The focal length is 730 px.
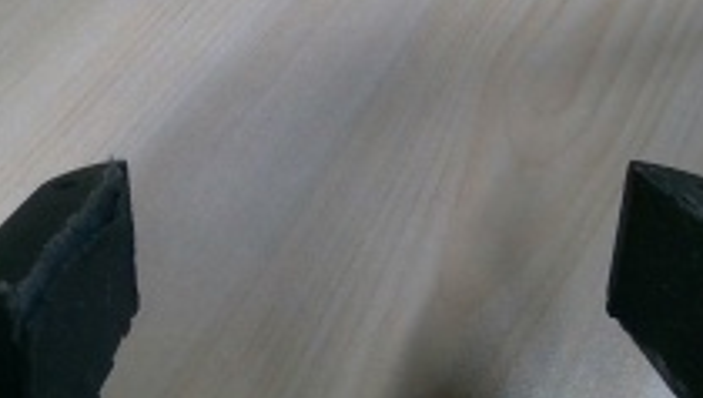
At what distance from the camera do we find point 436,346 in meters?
0.13

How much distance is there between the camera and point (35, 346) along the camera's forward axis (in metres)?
0.07

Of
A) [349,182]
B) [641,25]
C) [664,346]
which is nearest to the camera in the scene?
[664,346]

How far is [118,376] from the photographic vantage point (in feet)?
0.42

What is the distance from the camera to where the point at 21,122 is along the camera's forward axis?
0.15 meters

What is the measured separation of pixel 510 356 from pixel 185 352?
0.192 feet

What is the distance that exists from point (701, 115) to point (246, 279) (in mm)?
106

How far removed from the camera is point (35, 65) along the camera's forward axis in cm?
15.6

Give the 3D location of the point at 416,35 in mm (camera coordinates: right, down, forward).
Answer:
(15, -38, 168)

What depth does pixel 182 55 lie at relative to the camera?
0.16m

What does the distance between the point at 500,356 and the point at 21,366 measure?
9.0 centimetres

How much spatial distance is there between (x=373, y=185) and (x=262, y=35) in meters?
0.05

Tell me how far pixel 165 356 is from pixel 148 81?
0.06 m

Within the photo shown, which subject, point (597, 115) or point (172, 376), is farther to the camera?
point (597, 115)

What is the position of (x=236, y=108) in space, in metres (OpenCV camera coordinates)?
(-0.025, -0.020, 0.155)

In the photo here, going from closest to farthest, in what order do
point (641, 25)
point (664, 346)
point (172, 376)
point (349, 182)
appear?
point (664, 346) < point (172, 376) < point (349, 182) < point (641, 25)

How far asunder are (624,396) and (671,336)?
0.156 feet

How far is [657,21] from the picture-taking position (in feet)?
0.58

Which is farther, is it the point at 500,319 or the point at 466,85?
the point at 466,85

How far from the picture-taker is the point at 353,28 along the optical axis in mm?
168

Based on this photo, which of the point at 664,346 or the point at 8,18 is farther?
the point at 8,18

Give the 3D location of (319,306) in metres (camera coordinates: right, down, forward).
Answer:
(-0.006, 0.020, 0.136)

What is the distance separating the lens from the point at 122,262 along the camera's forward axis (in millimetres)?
91
